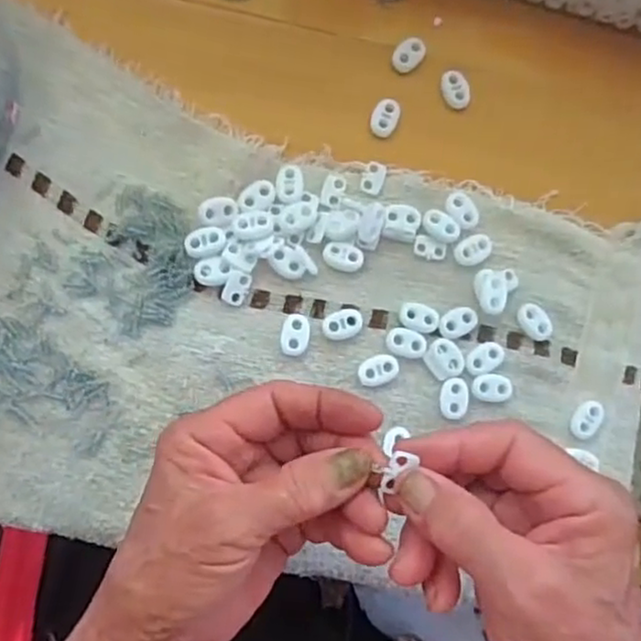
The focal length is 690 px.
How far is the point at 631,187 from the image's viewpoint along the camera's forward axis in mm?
410

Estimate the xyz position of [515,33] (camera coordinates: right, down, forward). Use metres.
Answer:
(0.117, -0.173, 0.412)

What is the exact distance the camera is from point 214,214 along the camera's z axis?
0.368 metres

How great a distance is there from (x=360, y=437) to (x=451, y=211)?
0.160 m

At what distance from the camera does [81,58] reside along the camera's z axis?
0.380 meters

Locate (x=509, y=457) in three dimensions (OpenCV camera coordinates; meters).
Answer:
(0.074, 0.053, 0.268)

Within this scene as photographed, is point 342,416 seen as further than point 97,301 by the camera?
No

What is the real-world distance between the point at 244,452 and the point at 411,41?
0.260 metres

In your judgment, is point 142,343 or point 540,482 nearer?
point 540,482

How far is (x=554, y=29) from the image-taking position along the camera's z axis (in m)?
0.416

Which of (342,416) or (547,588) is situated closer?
(547,588)

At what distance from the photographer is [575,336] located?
1.291ft

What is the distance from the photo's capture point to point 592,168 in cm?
40.9

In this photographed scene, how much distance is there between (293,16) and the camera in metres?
0.401

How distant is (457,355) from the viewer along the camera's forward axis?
14.87 inches

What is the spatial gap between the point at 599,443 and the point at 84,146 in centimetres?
32.8

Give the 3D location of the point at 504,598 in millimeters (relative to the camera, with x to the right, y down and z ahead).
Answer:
(64, 97, 239)

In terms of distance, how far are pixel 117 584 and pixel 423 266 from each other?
0.746 ft

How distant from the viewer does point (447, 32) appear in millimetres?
408

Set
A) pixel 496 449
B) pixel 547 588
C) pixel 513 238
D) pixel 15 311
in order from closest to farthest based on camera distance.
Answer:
pixel 547 588, pixel 496 449, pixel 15 311, pixel 513 238

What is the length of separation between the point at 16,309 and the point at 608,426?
32.9 centimetres

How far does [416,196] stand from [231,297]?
11.8 centimetres

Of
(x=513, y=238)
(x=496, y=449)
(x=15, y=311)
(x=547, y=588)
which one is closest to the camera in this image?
(x=547, y=588)
